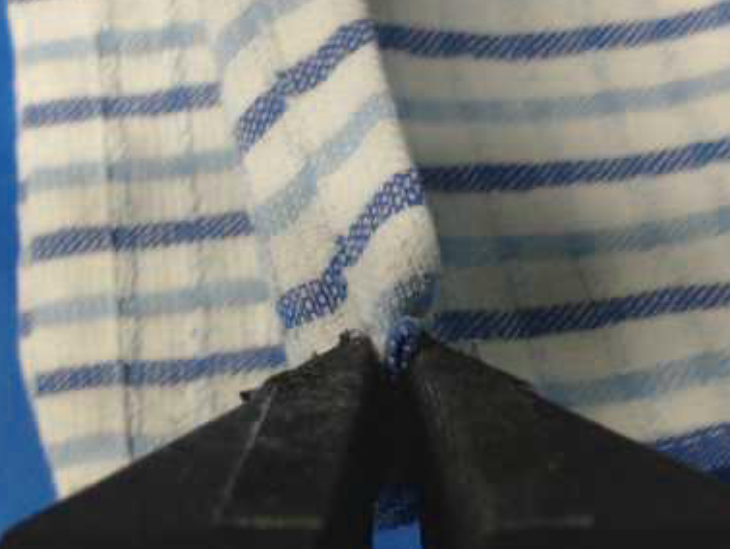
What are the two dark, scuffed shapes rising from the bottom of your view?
The gripper's jaws.

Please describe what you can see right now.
A cream-coloured cloth with light and dark blue stripes fills most of the view, with a raised fold in the middle. Two black gripper jaws come up from the bottom and meet the lower end of that fold. A plain bright blue surface shows along the left edge and through the gap between the jaws.

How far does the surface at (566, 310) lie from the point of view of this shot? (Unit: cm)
21.4

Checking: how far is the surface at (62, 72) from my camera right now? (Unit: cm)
23.4

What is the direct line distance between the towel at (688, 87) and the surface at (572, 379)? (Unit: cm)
6.0

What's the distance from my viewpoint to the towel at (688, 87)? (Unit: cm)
23.0

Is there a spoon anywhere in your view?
No, I don't see a spoon.

